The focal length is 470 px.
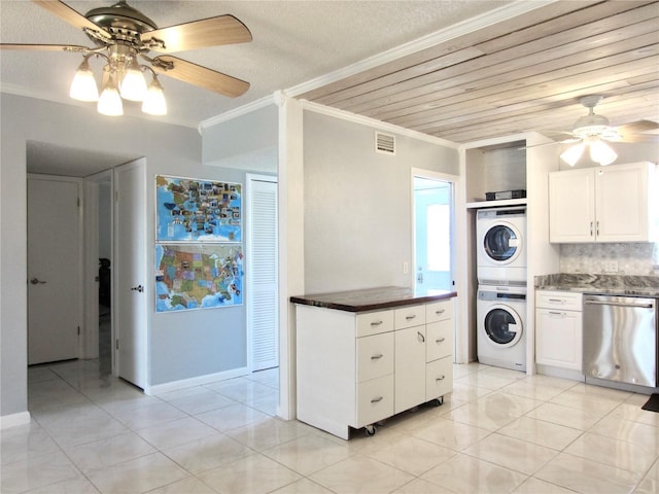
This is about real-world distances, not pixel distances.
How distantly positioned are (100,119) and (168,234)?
107 cm

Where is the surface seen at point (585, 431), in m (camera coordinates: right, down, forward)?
(1.73, 1.25, 3.16)

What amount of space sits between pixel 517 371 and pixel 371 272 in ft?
6.40

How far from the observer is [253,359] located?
473cm

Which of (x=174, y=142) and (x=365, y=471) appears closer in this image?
(x=365, y=471)

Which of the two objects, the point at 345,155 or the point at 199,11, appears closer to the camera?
the point at 199,11

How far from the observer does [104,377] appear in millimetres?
4633

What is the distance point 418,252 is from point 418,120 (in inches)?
92.5

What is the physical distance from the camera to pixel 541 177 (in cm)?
465

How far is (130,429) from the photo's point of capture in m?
3.25

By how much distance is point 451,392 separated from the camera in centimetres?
382

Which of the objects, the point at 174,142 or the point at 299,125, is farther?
the point at 174,142

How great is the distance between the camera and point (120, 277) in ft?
14.9

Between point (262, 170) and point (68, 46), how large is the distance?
2.71 metres

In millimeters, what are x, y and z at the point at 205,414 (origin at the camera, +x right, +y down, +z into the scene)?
(-947, 1277, 3557)

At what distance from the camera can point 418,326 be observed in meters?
3.49

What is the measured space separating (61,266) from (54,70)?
2935 millimetres

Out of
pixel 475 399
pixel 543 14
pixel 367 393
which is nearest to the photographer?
pixel 543 14

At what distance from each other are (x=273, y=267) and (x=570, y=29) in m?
3.34

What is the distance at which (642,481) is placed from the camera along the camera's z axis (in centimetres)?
250

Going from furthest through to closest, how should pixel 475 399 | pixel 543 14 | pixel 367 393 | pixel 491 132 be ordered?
pixel 491 132 → pixel 475 399 → pixel 367 393 → pixel 543 14

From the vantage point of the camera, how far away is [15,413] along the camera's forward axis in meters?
3.34

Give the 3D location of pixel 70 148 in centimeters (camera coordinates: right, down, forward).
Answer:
(-206, -78, 370)
